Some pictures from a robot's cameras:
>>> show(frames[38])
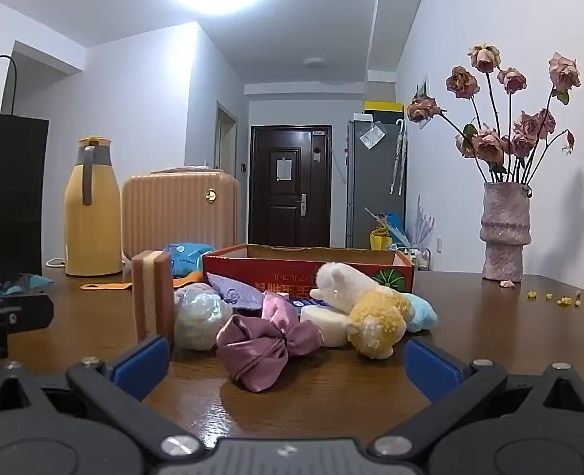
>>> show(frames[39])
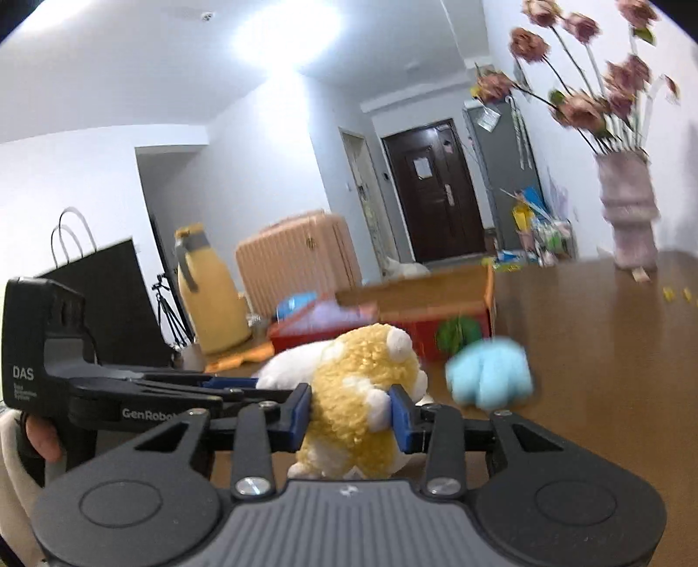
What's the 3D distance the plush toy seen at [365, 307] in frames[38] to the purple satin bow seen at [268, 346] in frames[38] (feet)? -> 0.4
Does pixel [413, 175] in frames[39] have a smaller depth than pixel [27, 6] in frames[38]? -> nope
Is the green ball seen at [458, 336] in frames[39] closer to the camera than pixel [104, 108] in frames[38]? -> yep
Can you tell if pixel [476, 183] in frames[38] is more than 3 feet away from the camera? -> yep
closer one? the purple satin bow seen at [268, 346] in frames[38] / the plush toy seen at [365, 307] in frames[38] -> purple satin bow
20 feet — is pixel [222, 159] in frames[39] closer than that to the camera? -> yep
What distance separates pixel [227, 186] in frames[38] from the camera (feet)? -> 2.8
